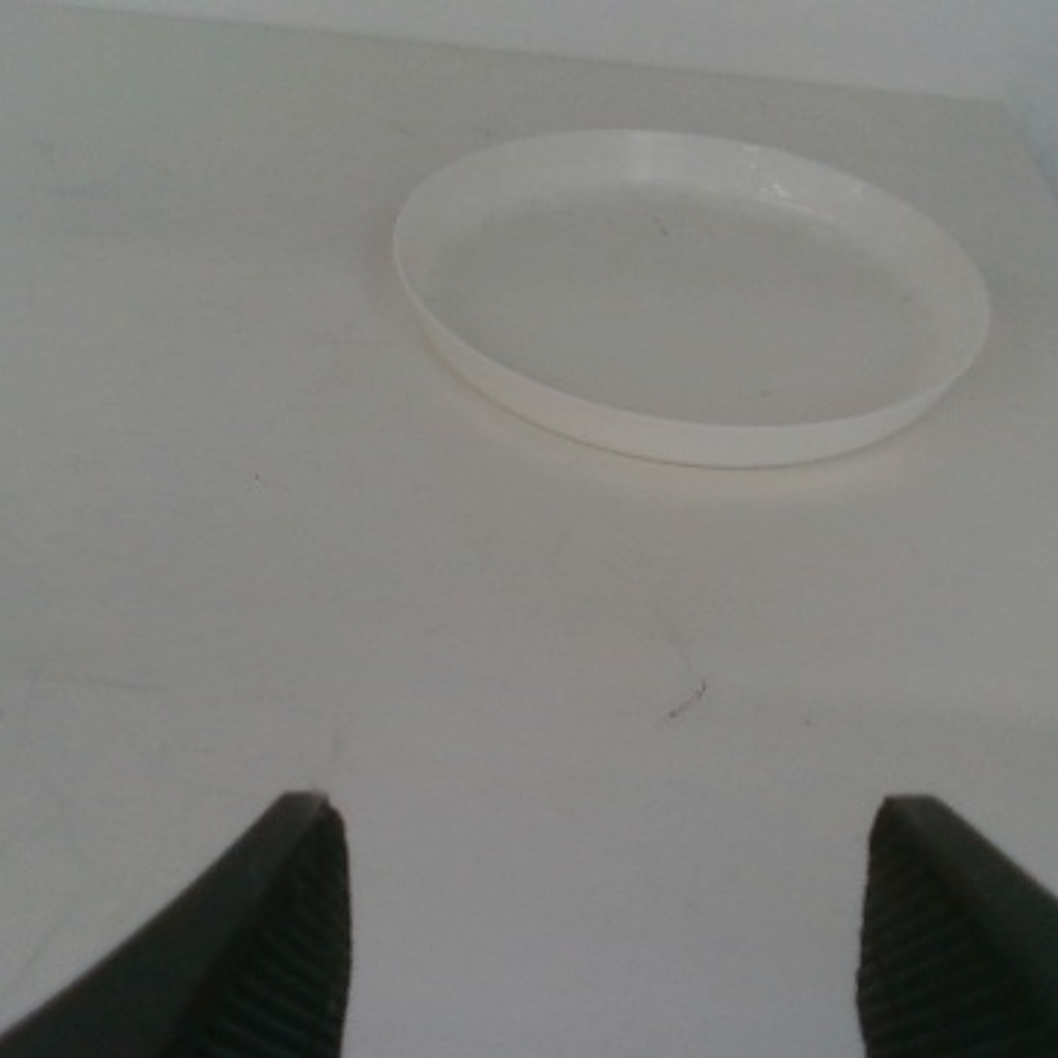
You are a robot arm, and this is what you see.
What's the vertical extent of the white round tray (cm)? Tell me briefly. The white round tray rises 1.7 centimetres from the work surface.
